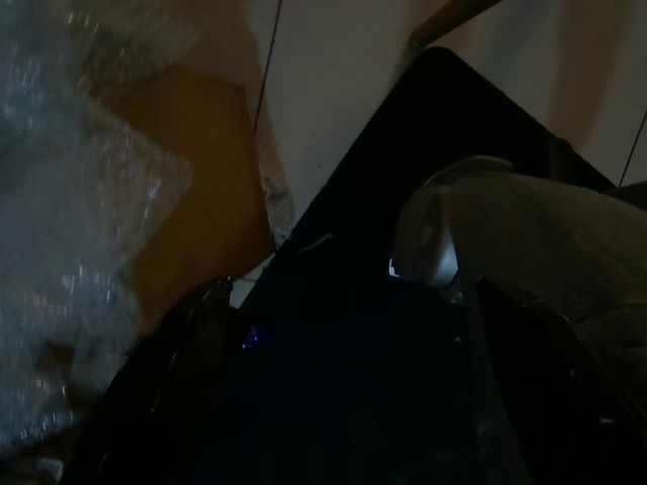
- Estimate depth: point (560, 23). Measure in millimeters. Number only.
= 549
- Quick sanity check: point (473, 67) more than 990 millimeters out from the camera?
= no
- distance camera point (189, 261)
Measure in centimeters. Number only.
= 33.0
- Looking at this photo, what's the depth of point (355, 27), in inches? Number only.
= 20.6
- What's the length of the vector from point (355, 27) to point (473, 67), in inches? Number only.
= 6.7
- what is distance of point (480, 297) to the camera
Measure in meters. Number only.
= 0.111
